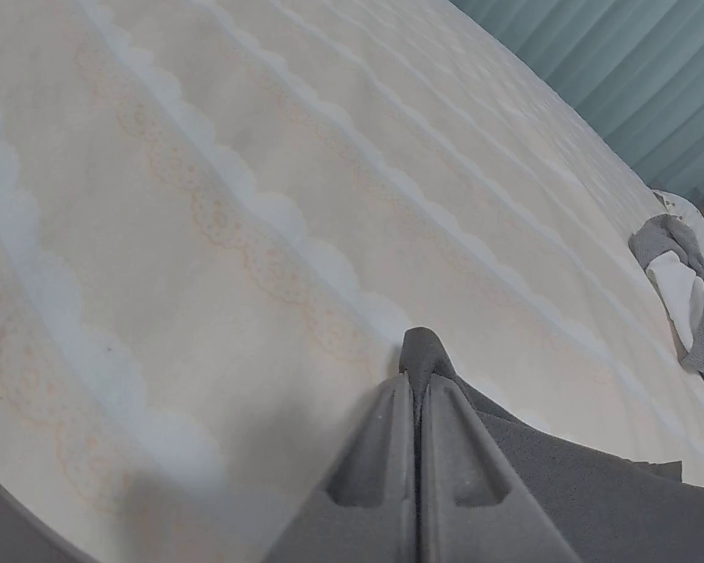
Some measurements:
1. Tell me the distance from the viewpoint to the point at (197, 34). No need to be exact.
0.15 metres
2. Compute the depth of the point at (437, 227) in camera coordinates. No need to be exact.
0.16 metres
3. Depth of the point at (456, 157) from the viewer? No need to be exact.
0.21 metres
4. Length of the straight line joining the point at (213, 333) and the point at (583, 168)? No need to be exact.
0.52 metres
